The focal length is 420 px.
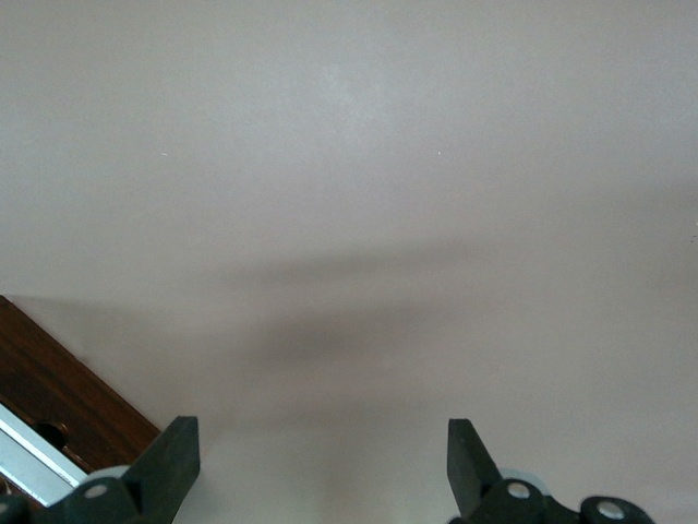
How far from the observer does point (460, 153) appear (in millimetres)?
507

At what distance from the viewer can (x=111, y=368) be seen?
573mm

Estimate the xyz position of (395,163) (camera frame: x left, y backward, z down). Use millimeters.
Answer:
(-52, -509, -126)

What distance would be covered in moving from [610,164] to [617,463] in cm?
44.0

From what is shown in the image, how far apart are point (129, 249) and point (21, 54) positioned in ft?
0.787

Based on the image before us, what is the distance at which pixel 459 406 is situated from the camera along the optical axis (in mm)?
597

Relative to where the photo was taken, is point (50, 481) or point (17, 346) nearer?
point (50, 481)

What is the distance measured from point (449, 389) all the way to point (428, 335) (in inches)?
3.46

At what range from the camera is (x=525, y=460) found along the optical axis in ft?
2.039

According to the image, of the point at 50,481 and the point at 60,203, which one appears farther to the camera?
the point at 60,203

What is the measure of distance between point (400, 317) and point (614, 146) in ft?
1.095

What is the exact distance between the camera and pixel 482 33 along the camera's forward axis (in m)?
0.473

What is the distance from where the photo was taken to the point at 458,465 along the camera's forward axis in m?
0.136

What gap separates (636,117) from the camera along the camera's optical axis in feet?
1.638

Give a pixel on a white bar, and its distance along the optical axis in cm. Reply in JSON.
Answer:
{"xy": [32, 465], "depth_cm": 41.9}

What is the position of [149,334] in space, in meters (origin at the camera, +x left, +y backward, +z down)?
(0.269, -0.561, 0.088)

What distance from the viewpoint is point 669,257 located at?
0.545 m

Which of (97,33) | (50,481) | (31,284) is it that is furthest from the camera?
(31,284)
